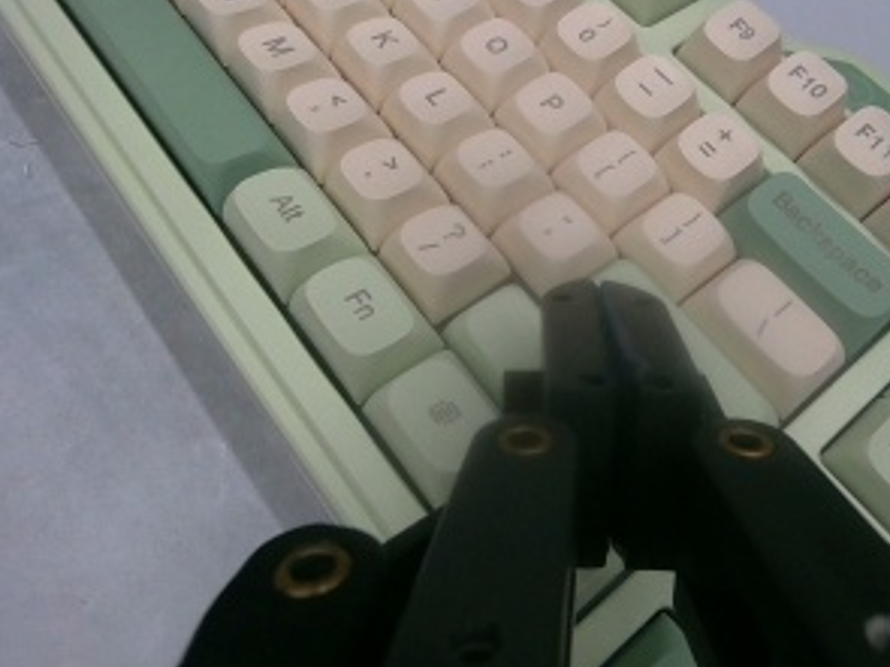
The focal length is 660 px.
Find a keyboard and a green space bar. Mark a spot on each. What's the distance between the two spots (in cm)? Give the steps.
Keyboard: at (402, 137), depth ~ 13.1 cm
Green space bar: at (221, 143), depth ~ 12.0 cm
Offset in the image plane ~ 3.1 cm
Depth offset = 13.1 - 12.0 = 1.1 cm
Distance = sqrt(offset in the image plane**2 + depth offset**2) = sqrt(3.1**2 + 1.1**2) = 3.3 cm
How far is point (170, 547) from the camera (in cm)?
11.3
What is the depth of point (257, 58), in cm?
12.9
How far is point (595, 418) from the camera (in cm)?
7.6
